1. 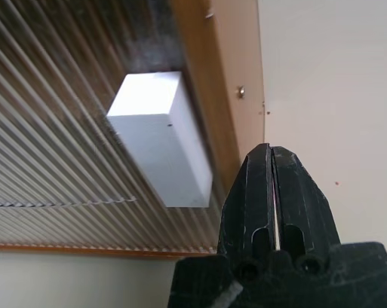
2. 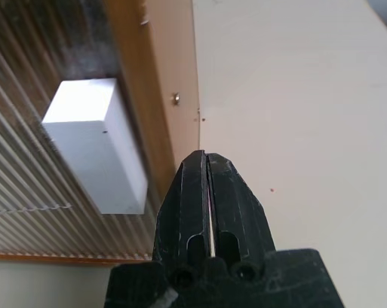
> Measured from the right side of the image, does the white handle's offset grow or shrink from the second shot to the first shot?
shrink
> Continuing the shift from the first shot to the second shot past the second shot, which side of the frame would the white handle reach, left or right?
left
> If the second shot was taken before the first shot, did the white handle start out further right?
no
